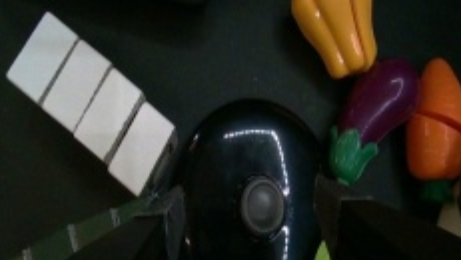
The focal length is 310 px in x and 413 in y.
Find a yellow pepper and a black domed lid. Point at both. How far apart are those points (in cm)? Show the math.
Yellow pepper: at (332, 9), depth ≈ 22.9 cm
Black domed lid: at (248, 173), depth ≈ 21.8 cm
Offset across the image ≈ 10.9 cm
Depth offset = 22.9 − 21.8 = 1.1 cm
Straight-line distance = √(offset across the image² + depth offset²) = √(10.9² + 1.1²) = 11.0 cm
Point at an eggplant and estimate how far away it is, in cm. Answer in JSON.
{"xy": [384, 99], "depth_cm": 22.0}
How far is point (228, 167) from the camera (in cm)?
21.8
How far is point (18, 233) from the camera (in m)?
0.206
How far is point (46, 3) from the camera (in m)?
0.236
